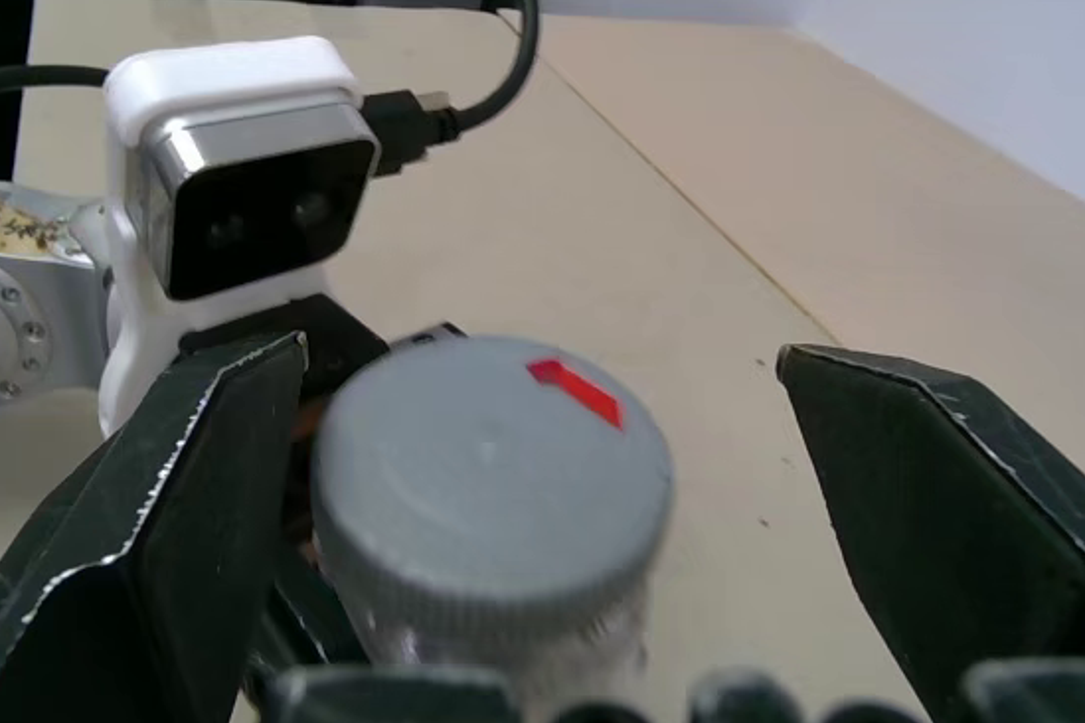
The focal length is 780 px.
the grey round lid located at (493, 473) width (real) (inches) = 1.8
